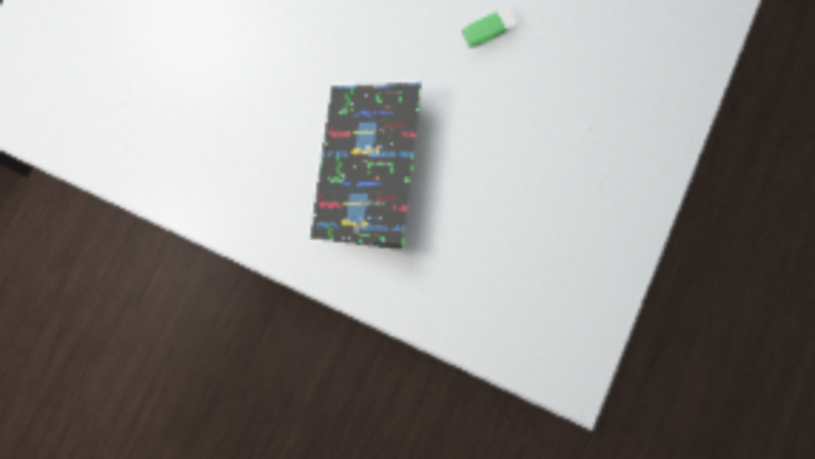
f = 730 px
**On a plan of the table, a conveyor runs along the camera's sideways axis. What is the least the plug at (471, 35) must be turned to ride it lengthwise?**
about 27 deg

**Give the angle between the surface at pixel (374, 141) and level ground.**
about 24 deg

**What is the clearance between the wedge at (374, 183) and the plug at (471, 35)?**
about 0.051 metres

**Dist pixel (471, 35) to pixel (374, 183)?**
about 0.131 metres

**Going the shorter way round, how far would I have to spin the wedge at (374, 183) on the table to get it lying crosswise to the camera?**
about 83 deg

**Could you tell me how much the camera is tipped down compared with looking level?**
about 81 deg

